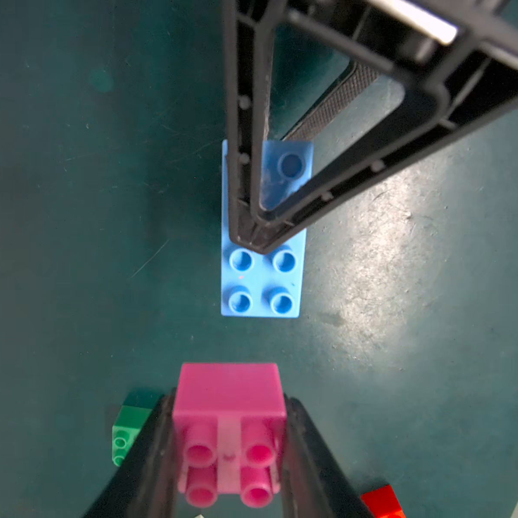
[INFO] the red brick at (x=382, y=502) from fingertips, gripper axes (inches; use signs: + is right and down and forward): [4.8, 7.4, 2.4]
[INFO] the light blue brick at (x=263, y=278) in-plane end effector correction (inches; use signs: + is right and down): [0.5, -0.8]
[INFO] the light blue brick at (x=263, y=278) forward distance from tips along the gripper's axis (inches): 1.8
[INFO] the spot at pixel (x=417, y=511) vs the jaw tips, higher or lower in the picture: lower
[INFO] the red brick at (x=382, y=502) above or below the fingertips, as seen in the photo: below
